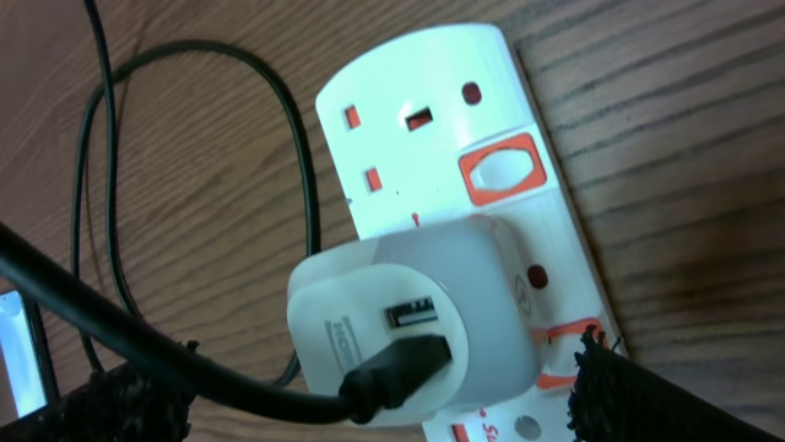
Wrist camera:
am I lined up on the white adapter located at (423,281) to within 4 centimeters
Yep.

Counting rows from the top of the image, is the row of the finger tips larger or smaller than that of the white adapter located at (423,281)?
Larger.

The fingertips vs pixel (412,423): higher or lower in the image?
Higher.

